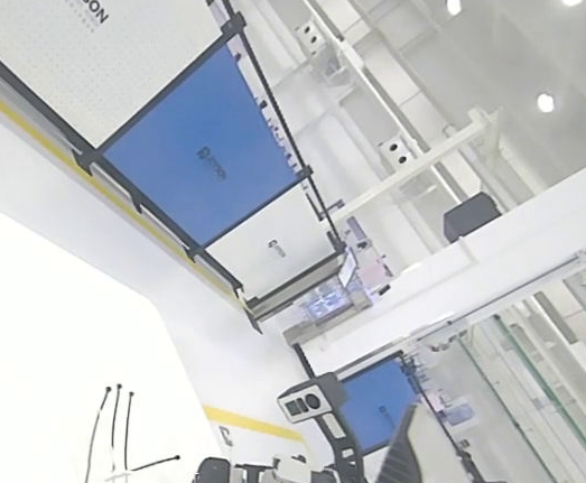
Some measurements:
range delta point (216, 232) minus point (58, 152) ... 0.58 m
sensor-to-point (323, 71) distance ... 5.38 m
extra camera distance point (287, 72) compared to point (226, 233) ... 2.63 m
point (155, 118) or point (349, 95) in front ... Point (155, 118)
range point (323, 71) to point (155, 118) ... 3.30 m
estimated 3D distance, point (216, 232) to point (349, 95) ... 2.98 m
